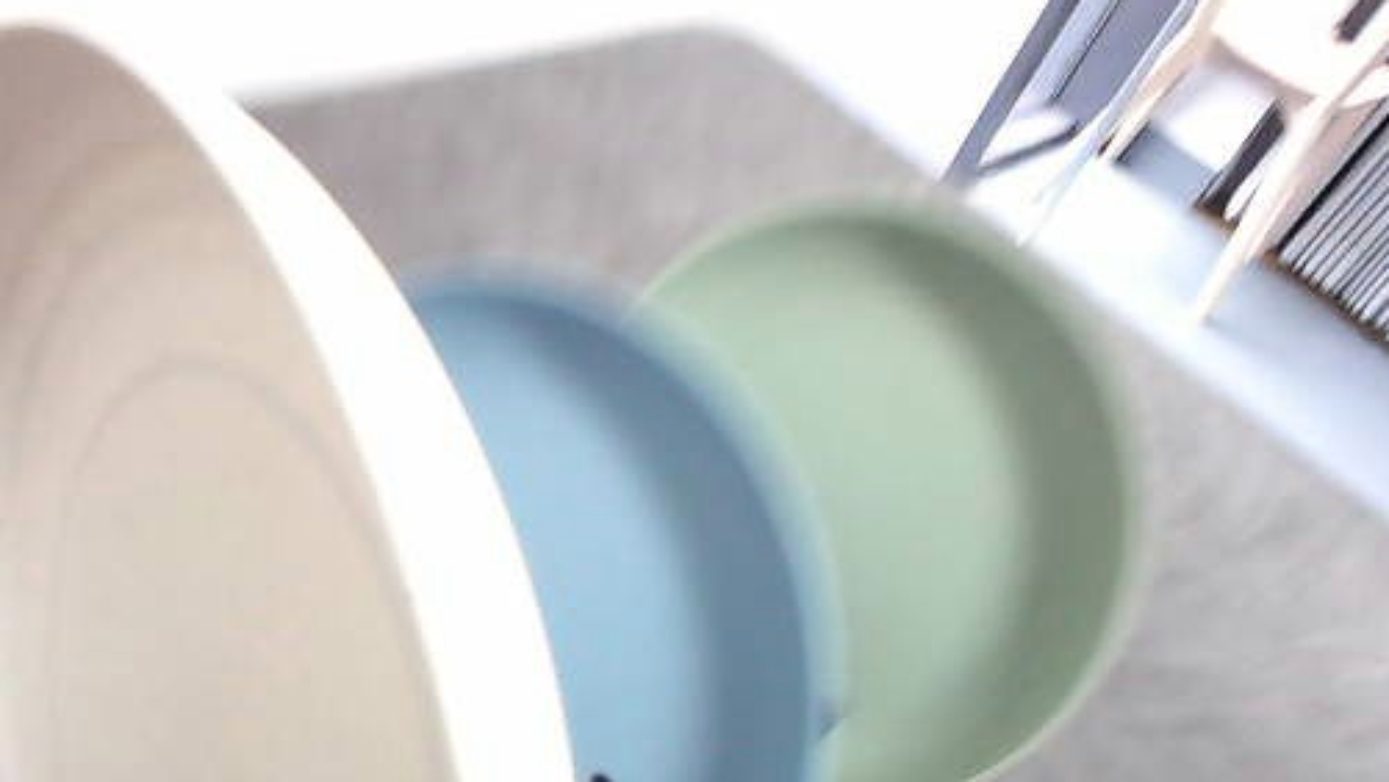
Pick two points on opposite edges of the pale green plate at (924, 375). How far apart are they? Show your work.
Actual size ≈ 18.2 cm
Edge pixels: (829, 207), (1029, 745)
Apparent size = √((1029 - 829)² + (745 - 207)²) = 574 px
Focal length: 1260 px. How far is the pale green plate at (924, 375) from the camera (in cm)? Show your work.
Depth = focal length × actual size / apparent size = 1260 × 18.2 / 574 = 40.0 cm
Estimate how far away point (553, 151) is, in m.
0.715
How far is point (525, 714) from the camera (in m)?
0.097
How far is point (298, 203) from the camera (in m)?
0.109
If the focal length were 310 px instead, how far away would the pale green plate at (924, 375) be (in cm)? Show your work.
Depth = focal length × actual size / apparent size = 310 × 18.2 / 574 = 9.8 cm
